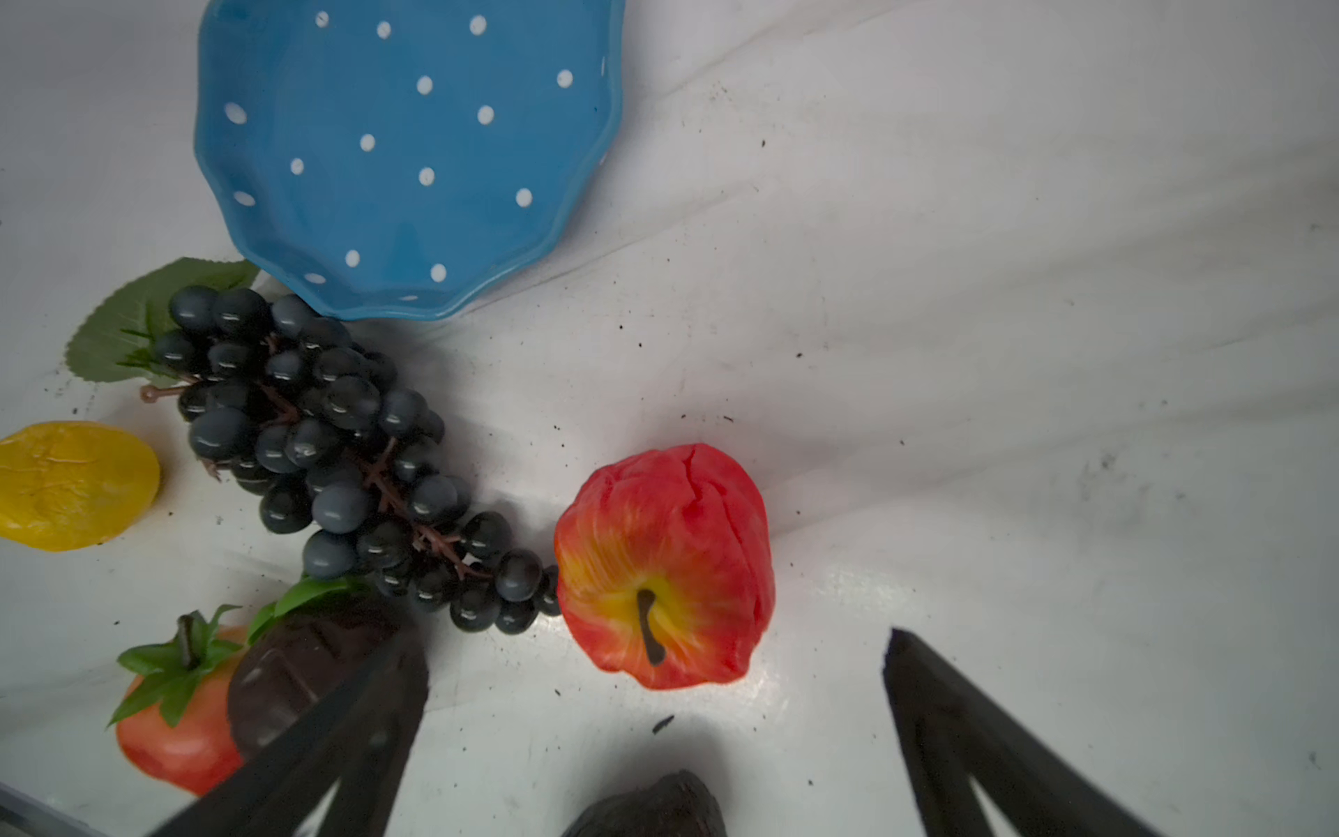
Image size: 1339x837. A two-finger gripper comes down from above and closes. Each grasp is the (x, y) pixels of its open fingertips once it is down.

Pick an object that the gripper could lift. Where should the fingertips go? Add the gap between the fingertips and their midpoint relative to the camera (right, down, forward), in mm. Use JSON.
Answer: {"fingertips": [[552, 491], [799, 619]], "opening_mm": 90, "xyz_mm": [5, 47, 155]}

